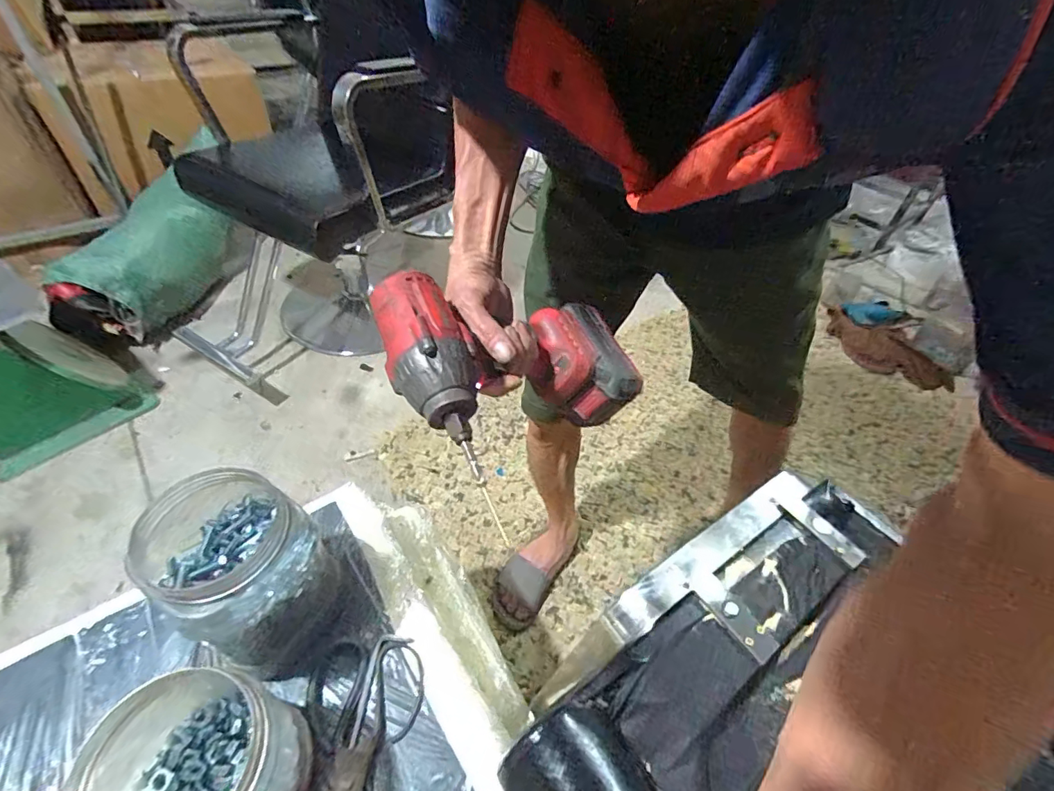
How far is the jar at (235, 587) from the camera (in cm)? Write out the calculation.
Edge pixels: (149, 505), (320, 642)
True size ≈ 20.7 cm
Size in pixels = √((320 − 149)² + (642 − 505)²) = 219 px
Focal length ≈ 480 px
Distance = focal length × true size / size in pixels = 480 × 20.7 / 219 = 45.4 cm
